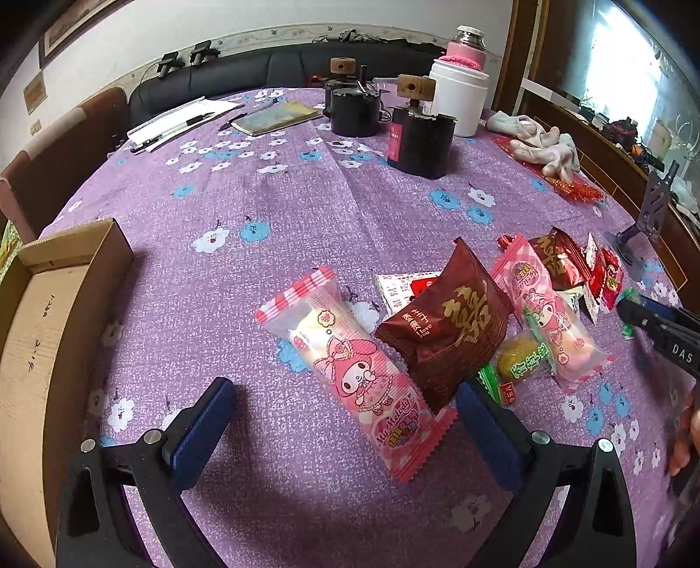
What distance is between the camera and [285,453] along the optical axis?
9.9 cm

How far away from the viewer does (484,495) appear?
86 mm

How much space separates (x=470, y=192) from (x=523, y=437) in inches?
8.29

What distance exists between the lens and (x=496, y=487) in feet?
0.289

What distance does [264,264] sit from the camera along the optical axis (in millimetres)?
154

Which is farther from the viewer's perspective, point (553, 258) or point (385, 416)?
point (553, 258)

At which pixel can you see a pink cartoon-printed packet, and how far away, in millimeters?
(350, 372), 101 millimeters

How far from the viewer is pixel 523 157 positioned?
266 mm

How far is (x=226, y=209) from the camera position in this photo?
0.183 meters

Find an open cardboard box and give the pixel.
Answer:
(40, 332)

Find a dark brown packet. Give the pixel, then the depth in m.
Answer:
[446,323], 0.099 m

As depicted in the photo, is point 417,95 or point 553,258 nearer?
point 553,258

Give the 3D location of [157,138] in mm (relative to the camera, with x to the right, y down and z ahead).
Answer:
(-303, -262, 292)

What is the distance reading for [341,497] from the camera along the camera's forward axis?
8.9cm

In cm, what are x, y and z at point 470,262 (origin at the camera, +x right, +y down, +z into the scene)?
(5.9, -1.8, 11.7)

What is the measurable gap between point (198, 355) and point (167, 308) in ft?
0.134

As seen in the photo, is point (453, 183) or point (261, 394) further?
point (453, 183)

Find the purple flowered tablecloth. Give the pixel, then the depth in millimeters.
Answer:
(263, 184), 199 millimeters

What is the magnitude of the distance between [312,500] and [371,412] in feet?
0.153

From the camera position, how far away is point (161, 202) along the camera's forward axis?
0.193 metres

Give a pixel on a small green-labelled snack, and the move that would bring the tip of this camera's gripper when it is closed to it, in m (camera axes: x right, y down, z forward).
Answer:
(521, 354), offset (0.083, -0.009, -0.025)

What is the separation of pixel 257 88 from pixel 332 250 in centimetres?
128.3
